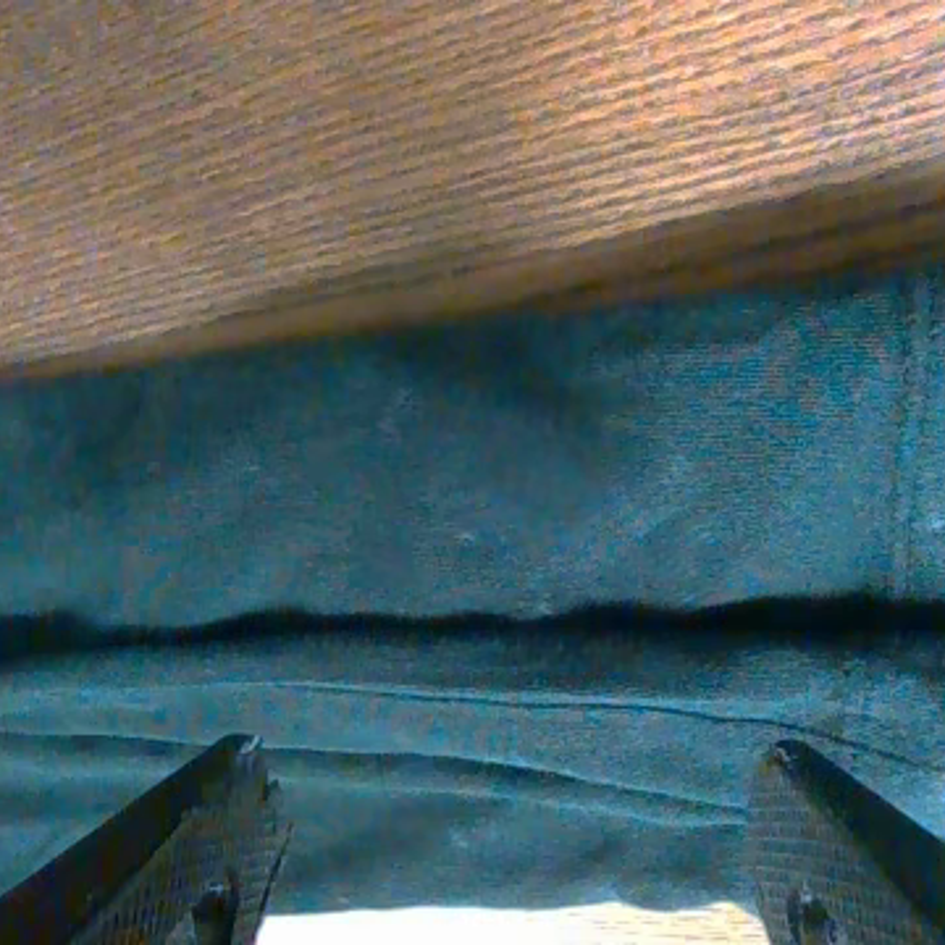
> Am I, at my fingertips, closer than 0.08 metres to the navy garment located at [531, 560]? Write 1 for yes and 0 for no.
1
